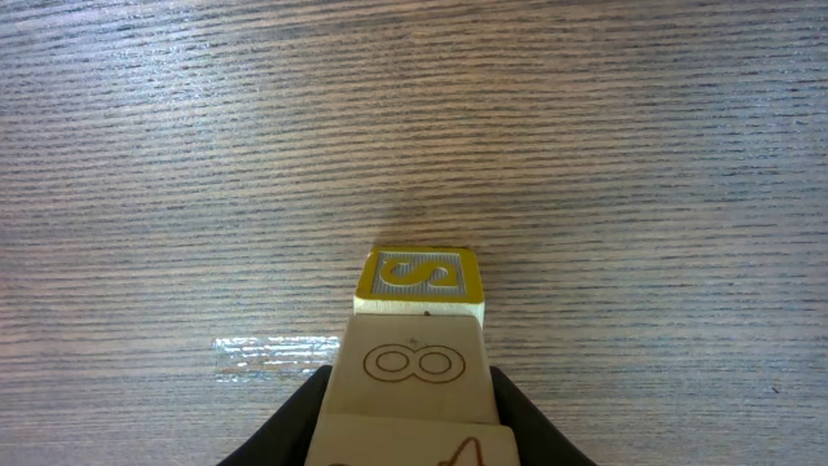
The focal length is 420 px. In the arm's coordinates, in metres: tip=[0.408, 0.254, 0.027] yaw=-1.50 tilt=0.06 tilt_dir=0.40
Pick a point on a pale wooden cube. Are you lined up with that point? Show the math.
Pale wooden cube: pixel (412, 374)
Where the gripper would land: (412, 301)
Offset right in the image ~ 0.001 m
Offset up in the image ~ 0.014 m, ignoring height (the point only appears below the landing spot because of the viewpoint)
Image right, in the arm's axes = (cos(yaw), sin(yaw)) = (cos(-1.50), sin(-1.50)) = (0.071, -0.997)
Image up, in the arm's axes = (-sin(yaw), cos(yaw)) = (0.997, 0.071)
Move = offset right * image right + offset up * image up = 0.001 * (0.071, -0.997) + 0.014 * (0.997, 0.071) = (0.014, 0.000) m
New position = tip + move = (0.408, 0.254) + (0.014, 0.000) = (0.422, 0.254) m
Distance to move = sqrt(0.014**2 + 0.000**2) = 0.014 m
Lined up (within 0.02 m)? 0.014 < 0.02, so yes
